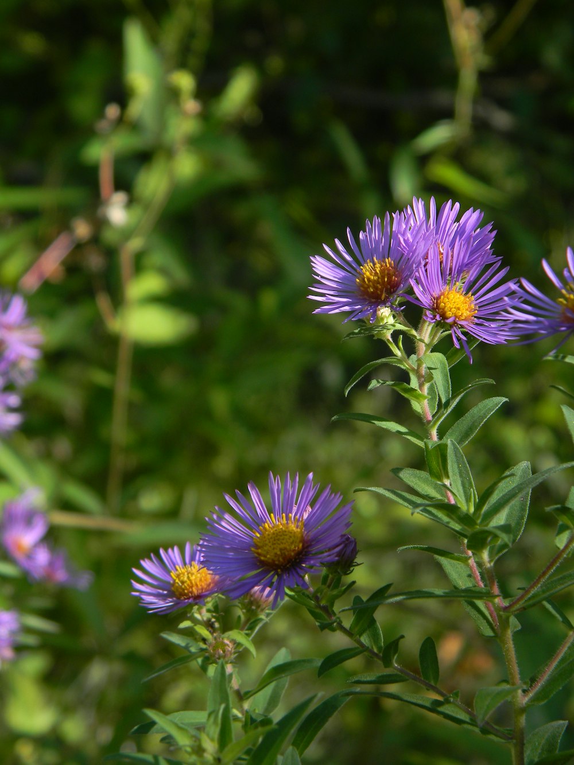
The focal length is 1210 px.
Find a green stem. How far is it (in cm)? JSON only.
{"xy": [405, 671], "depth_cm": 30.9}
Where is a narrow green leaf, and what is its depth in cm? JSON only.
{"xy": [382, 424], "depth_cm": 30.3}
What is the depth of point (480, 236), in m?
0.318
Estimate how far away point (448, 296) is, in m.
0.314
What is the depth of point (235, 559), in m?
0.318
